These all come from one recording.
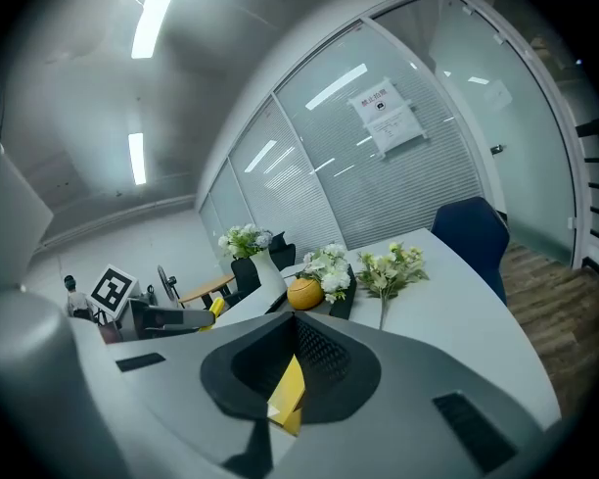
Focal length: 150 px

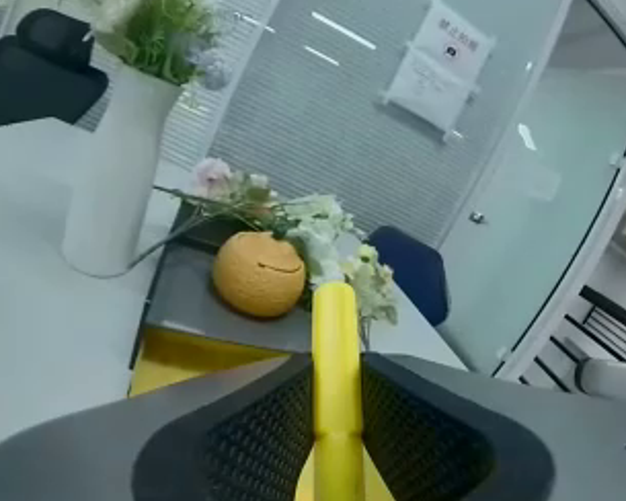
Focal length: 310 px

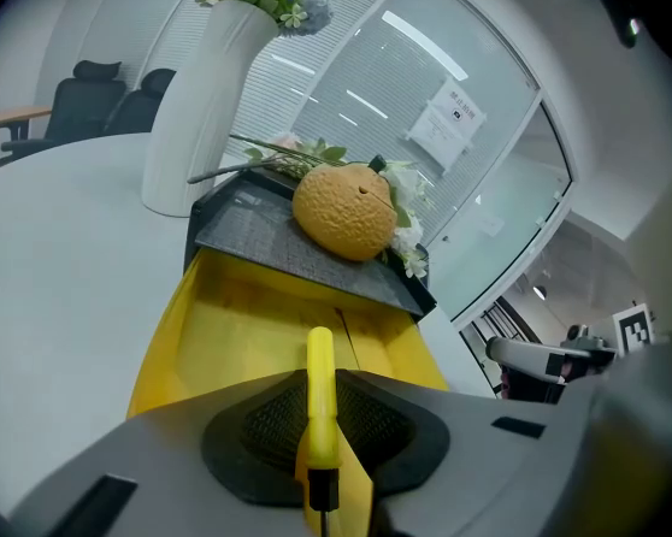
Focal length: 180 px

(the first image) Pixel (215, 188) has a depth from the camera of 2.41 m.
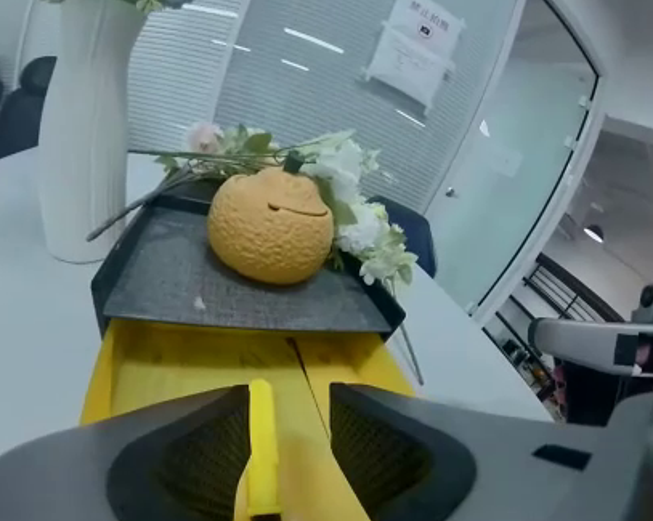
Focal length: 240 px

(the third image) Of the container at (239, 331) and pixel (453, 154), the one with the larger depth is pixel (453, 154).
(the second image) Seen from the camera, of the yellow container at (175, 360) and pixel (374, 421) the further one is the yellow container at (175, 360).
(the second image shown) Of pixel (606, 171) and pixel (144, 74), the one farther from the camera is pixel (606, 171).
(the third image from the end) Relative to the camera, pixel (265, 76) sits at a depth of 1.01 m.
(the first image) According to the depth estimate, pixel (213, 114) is 1.78 m from the camera.
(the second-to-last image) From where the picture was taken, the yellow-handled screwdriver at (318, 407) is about 0.09 m away.
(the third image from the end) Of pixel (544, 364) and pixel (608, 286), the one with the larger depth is pixel (608, 286).
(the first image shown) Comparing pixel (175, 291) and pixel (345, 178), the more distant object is pixel (175, 291).
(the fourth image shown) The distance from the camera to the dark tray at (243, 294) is 0.15 m.
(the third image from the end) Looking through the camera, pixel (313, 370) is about 0.11 m away.
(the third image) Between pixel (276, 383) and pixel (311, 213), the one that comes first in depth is pixel (276, 383).
